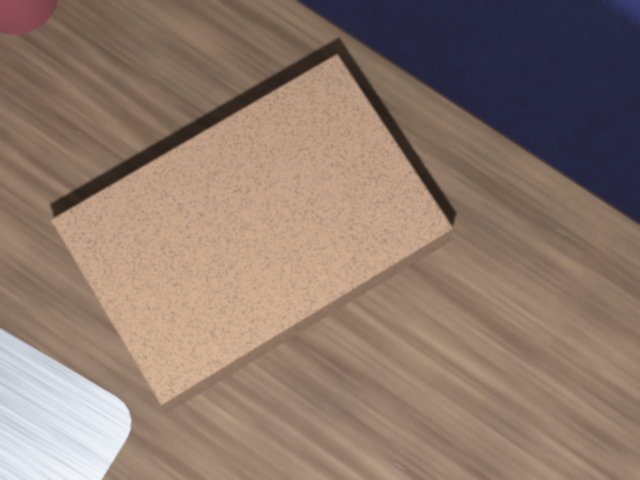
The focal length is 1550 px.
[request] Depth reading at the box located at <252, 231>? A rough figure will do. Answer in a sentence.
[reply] The z-distance from the camera to the box located at <252, 231> is 79 centimeters.
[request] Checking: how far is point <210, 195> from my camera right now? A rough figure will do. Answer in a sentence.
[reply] The depth of point <210, 195> is 80 centimeters.
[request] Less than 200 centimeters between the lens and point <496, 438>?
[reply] yes
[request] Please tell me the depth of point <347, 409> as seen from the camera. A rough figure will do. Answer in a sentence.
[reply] The camera sees point <347, 409> at a depth of 80 centimeters.
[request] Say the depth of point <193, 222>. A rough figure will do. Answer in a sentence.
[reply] Judging by eye, point <193, 222> is 79 centimeters from the camera.
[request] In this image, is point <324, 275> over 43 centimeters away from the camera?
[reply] yes
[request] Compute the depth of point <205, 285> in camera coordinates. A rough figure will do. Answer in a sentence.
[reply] Seen from the camera, point <205, 285> lies at a depth of 78 centimeters.
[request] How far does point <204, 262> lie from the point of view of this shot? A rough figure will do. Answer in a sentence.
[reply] Looking through the camera, point <204, 262> is about 79 centimeters away.
